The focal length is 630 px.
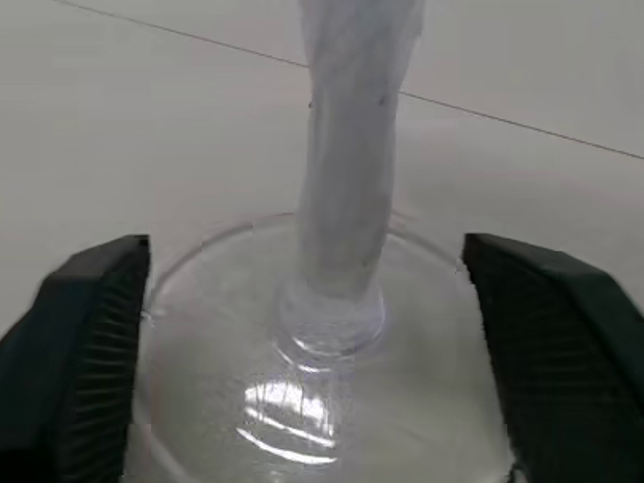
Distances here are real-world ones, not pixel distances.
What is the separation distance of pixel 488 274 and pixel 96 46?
0.538ft

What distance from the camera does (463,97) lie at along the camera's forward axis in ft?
0.646

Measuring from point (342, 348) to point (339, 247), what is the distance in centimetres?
2.4

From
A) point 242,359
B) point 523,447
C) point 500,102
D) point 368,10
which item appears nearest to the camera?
point 368,10

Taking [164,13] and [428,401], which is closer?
[428,401]

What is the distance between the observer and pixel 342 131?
0.236ft

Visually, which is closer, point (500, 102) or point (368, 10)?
point (368, 10)

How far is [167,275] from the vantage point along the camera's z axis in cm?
12.3

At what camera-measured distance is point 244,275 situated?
0.124 m

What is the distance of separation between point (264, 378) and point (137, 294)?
0.098 feet

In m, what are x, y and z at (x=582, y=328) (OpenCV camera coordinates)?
(0.029, 0.009, 0.074)

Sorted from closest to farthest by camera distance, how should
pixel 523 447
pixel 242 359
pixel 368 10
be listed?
pixel 368 10, pixel 523 447, pixel 242 359

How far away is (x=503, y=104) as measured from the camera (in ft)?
0.642

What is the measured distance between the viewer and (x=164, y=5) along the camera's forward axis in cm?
23.1

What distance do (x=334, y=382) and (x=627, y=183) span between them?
4.12 inches

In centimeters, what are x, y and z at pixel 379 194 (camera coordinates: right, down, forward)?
(0.7, -0.6, 8.5)

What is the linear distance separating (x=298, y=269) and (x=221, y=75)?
101mm

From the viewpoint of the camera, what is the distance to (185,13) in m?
0.228

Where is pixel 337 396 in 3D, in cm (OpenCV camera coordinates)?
(0.2, 2.6, 10.7)

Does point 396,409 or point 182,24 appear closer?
point 396,409

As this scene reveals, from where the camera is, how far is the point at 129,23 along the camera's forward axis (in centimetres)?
21.8

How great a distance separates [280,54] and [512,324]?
0.478ft

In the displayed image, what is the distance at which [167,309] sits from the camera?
0.382ft
